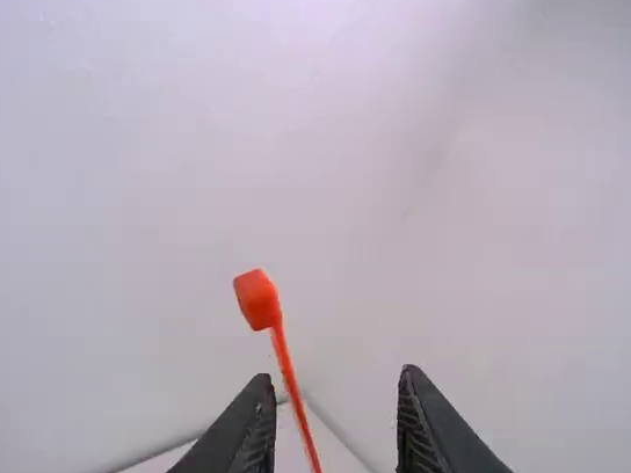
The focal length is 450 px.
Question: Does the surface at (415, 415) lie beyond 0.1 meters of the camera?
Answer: no

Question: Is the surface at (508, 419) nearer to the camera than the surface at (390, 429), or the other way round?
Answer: That's the surface at (508, 419).

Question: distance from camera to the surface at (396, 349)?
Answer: It's about 0.964 meters away.

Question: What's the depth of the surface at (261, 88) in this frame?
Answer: Looks like 0.504 meters.

